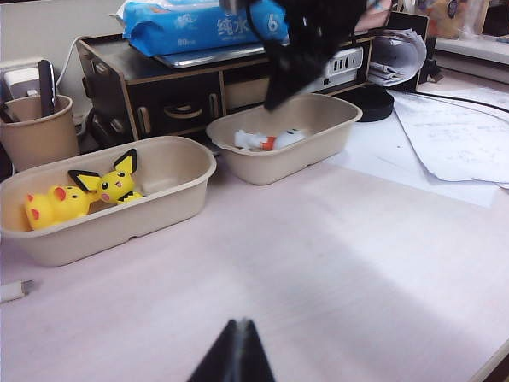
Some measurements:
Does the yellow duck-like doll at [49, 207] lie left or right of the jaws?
Left, judging by the image.

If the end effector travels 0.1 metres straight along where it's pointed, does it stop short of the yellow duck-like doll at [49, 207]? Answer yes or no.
yes

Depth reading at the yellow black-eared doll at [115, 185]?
0.356 metres from the camera.

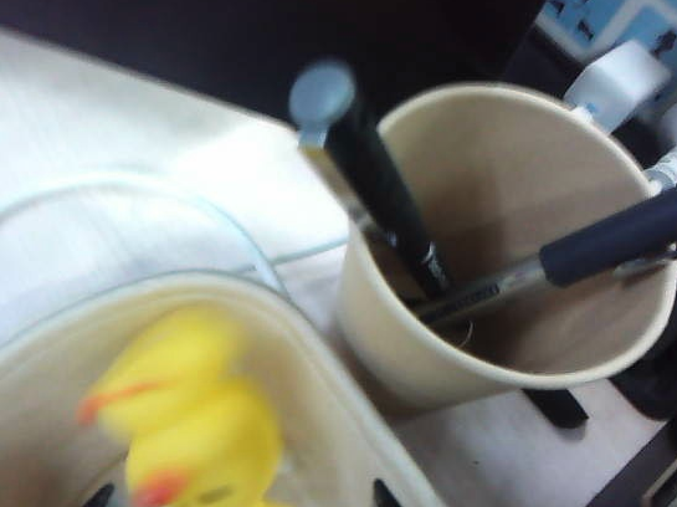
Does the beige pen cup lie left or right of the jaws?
Right, judging by the image.

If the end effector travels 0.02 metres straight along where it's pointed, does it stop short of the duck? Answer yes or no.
yes

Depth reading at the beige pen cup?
0.165 metres from the camera.

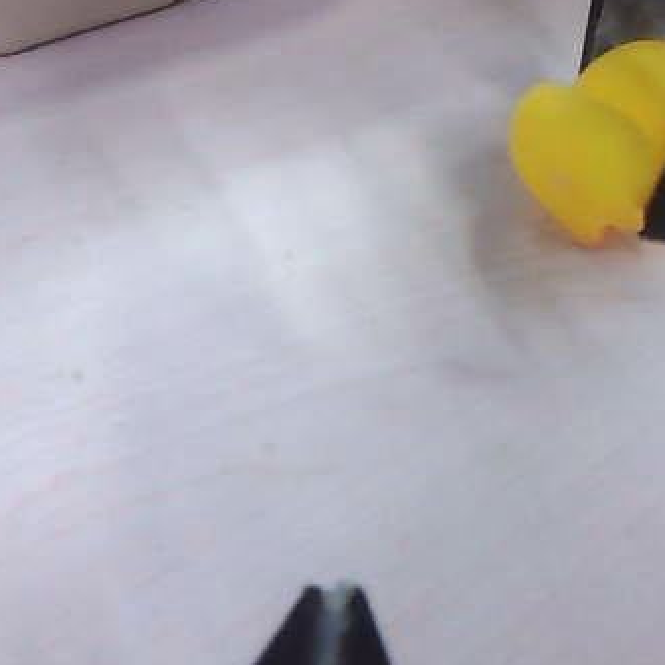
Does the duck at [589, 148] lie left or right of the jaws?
Right, judging by the image.

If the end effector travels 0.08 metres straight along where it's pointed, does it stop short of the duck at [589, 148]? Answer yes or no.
yes

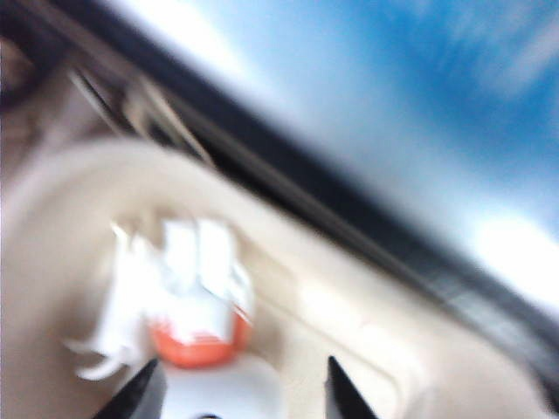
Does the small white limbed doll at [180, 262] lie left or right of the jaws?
Left, judging by the image.

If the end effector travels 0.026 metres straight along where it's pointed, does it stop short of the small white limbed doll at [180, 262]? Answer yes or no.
yes

